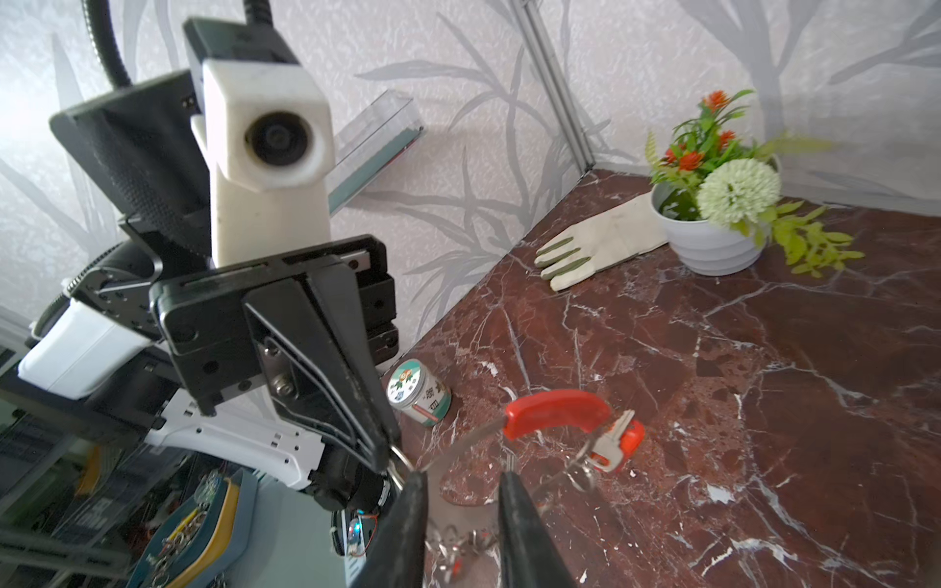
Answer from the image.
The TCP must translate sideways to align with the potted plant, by 270 mm to the right.
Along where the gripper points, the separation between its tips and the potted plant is 285 mm.
